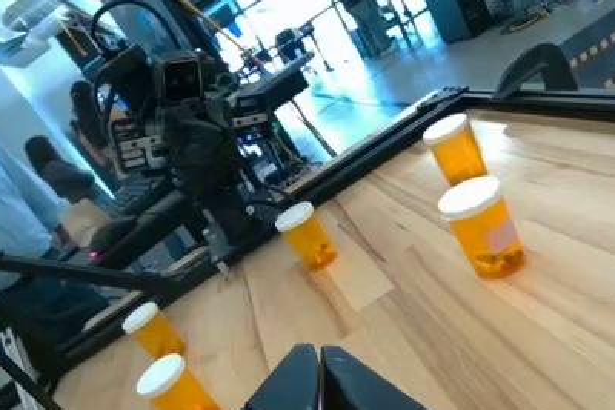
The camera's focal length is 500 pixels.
What is the distance between the camera and the white cap at pixel (471, 197)? Reply in plain English.
Answer:
Approximately 14.0 in.
State the lateral offset of the white cap at pixel (471, 197) with respect to the gripper tips. Reply in plain English.
Answer:
Roughly 5.1 in right.
